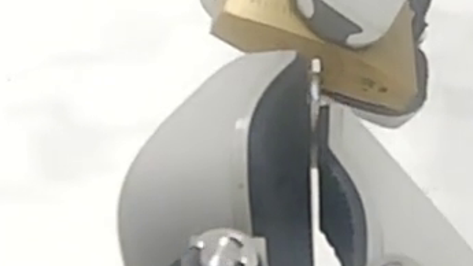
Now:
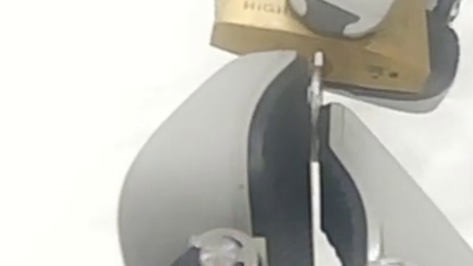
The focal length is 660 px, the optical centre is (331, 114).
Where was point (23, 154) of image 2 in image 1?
out of view
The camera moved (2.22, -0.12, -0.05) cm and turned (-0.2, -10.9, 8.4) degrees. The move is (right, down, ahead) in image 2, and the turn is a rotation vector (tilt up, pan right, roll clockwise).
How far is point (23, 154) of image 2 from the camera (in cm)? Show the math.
Same point in image 1: out of view, so can't triangulate
Depth ≈ 37.1 cm
